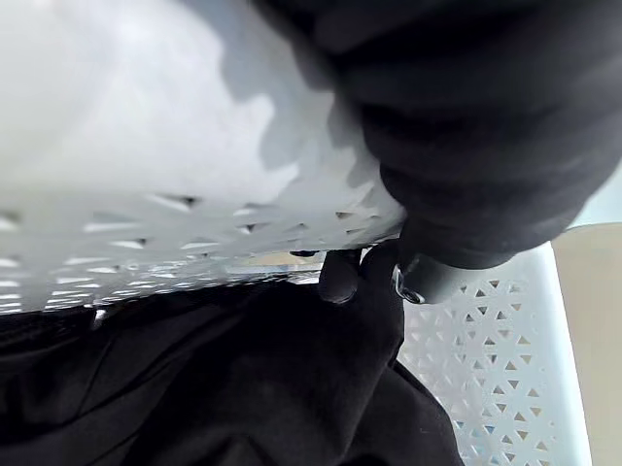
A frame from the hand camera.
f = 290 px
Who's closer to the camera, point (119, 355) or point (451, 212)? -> point (451, 212)
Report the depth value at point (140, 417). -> 15.2 cm
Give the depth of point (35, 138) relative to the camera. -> 3.4 cm
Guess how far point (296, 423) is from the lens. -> 11.8 cm
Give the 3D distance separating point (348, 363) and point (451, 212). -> 9.2 cm
